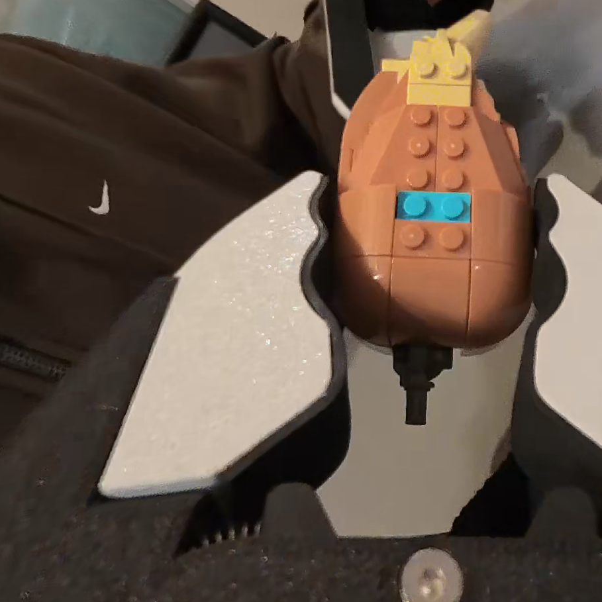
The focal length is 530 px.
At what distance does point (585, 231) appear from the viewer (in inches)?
3.70

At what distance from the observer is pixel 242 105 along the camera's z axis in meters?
0.407

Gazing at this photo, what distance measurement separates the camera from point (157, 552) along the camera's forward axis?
0.216 feet

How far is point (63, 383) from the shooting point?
0.086 meters

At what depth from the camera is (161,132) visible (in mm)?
371

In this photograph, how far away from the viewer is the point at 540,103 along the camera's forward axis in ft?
0.828

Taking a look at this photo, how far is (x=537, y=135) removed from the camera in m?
0.243

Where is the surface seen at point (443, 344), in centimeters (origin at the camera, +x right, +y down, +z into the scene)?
(3.1, 0.8, 11.3)

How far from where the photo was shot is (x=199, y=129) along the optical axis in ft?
1.311

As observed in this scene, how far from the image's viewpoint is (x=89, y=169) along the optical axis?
349 millimetres
